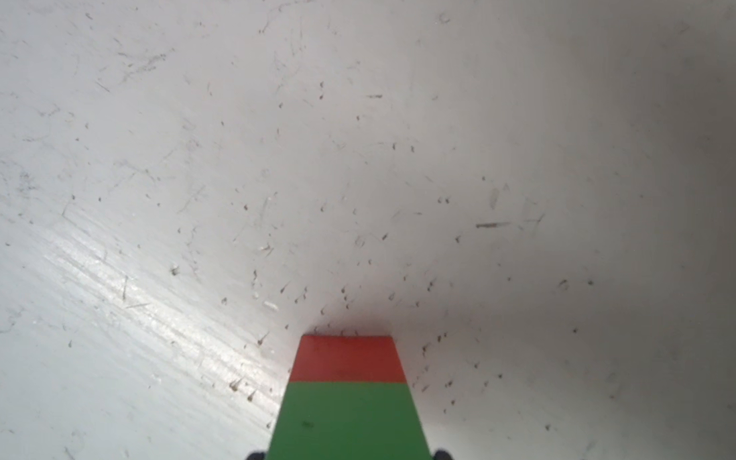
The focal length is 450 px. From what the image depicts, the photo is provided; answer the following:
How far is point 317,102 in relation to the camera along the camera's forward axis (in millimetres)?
151

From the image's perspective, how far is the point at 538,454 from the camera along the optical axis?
0.540 ft

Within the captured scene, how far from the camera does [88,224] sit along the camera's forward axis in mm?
149

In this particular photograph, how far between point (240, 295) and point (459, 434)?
8.9 cm

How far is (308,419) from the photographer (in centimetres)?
9.3

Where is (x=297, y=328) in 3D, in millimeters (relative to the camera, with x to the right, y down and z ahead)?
(-25, 31, 156)

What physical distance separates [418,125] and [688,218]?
0.323ft

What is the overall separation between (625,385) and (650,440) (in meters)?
0.021

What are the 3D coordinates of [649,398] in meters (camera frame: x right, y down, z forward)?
(0.099, 0.055, 0.165)

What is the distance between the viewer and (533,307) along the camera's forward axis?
161 mm

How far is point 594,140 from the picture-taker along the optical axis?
6.20 inches

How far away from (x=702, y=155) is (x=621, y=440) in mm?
97

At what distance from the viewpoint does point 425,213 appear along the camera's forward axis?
156 mm

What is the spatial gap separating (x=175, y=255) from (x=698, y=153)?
0.599 feet

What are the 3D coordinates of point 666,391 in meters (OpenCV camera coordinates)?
(0.105, 0.053, 0.166)

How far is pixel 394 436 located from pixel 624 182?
12.1 cm

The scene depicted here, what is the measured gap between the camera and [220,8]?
5.78 inches

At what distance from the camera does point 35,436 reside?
15.4 centimetres
